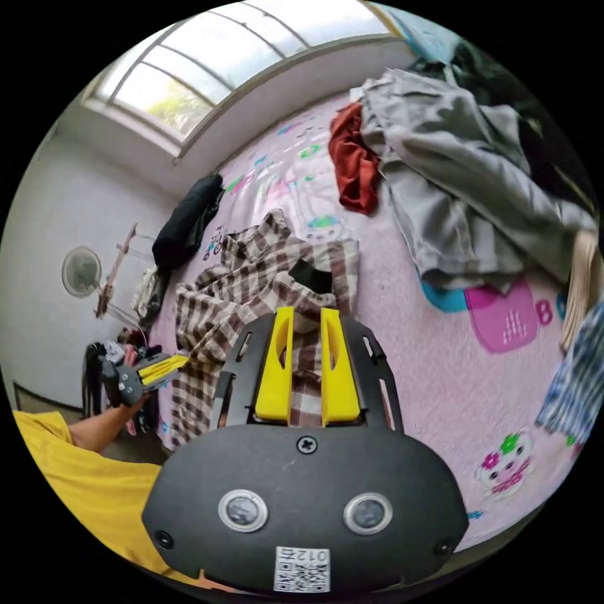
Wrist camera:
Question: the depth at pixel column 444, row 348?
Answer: About 18.1 centimetres.

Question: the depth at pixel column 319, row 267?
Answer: About 28.5 centimetres.

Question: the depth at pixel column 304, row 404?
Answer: About 26.0 centimetres.

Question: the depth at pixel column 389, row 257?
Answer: About 25.6 centimetres.

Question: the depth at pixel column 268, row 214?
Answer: About 40.1 centimetres.

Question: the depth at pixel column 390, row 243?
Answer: About 26.2 centimetres.

